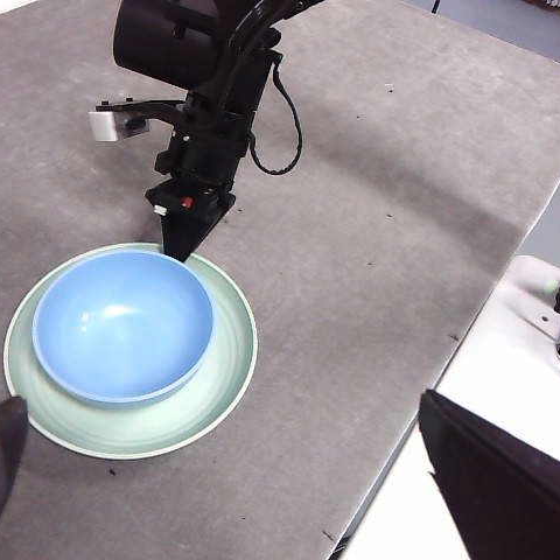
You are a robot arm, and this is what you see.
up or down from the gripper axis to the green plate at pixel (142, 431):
down
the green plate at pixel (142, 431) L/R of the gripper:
left
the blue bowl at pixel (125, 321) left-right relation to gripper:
left
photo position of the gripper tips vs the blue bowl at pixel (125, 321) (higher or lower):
lower
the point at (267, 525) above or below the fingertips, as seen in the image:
below
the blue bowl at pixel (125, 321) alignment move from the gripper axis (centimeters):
left by 8.6, down by 11.7
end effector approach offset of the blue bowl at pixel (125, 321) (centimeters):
30.1
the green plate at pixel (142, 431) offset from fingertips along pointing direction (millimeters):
216
